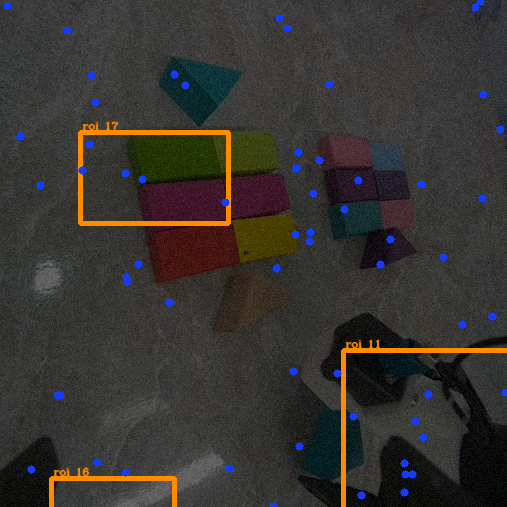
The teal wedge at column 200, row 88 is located 20.9 centimeters from the end effector's fingertips.
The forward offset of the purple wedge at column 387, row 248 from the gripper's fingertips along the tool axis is 22.8 centimeters.
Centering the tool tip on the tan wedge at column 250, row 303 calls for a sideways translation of 1.9 centimeters to the right.
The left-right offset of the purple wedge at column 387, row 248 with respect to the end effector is 15.8 centimeters to the right.
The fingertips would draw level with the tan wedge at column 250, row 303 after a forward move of 12.6 centimeters.
